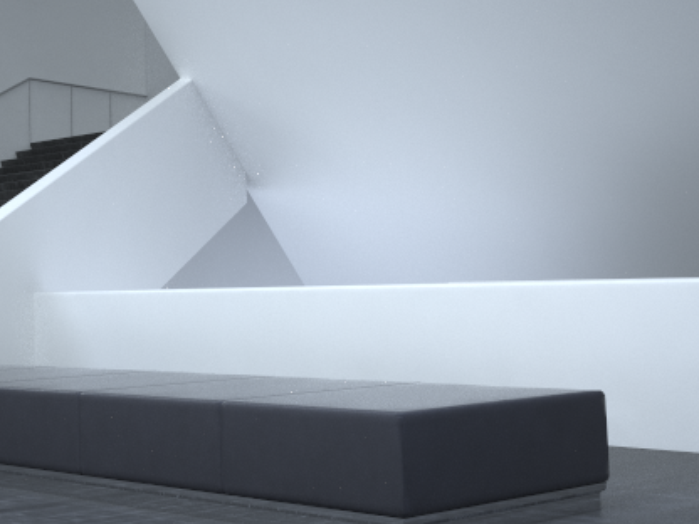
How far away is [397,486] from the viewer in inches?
253

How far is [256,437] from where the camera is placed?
7038 millimetres

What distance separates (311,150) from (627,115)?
5.57m

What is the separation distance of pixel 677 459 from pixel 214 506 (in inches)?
133

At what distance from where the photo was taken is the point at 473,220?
1719cm

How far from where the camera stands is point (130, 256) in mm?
16941

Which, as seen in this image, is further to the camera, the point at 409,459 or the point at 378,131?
the point at 378,131

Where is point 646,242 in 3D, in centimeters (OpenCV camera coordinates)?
(294, -21, 1524)

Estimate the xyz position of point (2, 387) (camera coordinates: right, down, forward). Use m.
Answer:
(-2.00, 0.72, 8.56)

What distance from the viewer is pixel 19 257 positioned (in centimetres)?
1474

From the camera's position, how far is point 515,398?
7046 millimetres

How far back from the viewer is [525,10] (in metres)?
13.0

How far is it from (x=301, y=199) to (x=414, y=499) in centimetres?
1344

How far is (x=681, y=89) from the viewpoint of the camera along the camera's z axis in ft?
41.5

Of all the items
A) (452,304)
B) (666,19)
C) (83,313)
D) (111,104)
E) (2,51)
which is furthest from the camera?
(111,104)

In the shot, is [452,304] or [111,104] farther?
[111,104]

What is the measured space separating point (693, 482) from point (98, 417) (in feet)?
10.5

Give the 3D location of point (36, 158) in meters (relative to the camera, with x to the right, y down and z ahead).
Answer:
(-4.96, -1.62, 23.27)

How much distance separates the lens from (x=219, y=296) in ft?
42.6

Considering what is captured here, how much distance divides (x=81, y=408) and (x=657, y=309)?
396 cm

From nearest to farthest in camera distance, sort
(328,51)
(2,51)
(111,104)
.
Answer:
(328,51)
(2,51)
(111,104)

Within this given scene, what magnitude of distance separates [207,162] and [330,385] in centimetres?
1111

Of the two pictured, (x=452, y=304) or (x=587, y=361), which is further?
(x=452, y=304)
